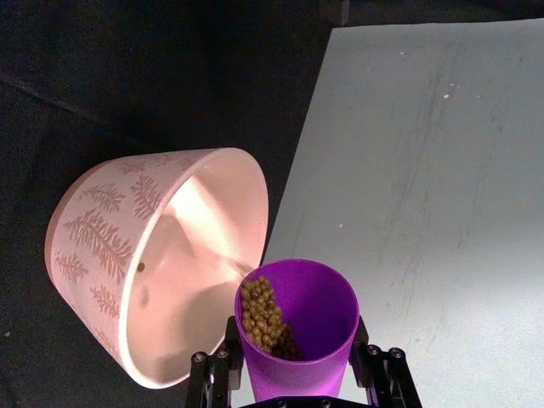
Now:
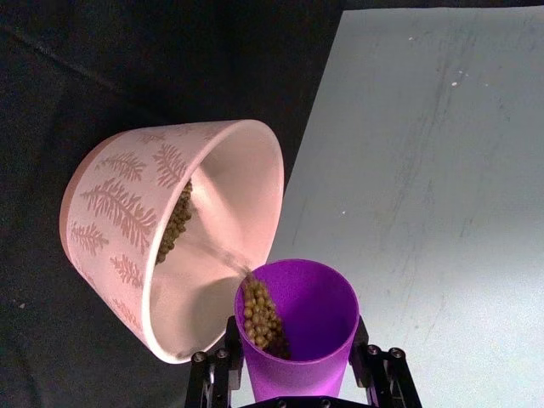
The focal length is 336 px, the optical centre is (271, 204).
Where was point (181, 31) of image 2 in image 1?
[164, 61]
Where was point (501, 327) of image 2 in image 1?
[502, 339]
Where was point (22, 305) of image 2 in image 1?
[7, 333]
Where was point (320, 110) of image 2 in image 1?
[315, 125]
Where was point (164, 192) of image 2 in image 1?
[139, 223]
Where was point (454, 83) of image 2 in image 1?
[446, 96]
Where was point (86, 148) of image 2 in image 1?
[70, 178]
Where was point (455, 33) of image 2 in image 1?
[445, 47]
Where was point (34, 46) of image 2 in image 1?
[16, 86]
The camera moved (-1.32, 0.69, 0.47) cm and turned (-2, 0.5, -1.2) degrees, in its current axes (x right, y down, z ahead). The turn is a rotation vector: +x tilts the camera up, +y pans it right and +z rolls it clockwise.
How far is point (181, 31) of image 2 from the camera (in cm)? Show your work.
Match in image 1: (164, 61)
Lens distortion: small
With the camera's turn undone = (164, 61) rotated by (2, -0.5, 1.2) degrees = (162, 44)
Disparity in x = 162 − 181 = -19 px
Pixels from centre = 162 − 271 = -109 px
Depth = (focal length × move right − pixels from centre × move ahead) / disparity = (336 × (-1.32) − (-109) × 0.47) / (-19) = (-443.52 − (-51.23)) / (-19) = -392.29 / (-19) = 20.6 cm
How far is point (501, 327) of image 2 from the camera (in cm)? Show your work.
Match in image 1: (502, 339)
Lens distortion: small
With the camera's turn undone = (502, 339) rotated by (2, -0.5, 1.2) degrees = (492, 329)
Disparity in x = 492 − 501 = -9 px, too small to triangulate
Depth ≈ 61.7 cm
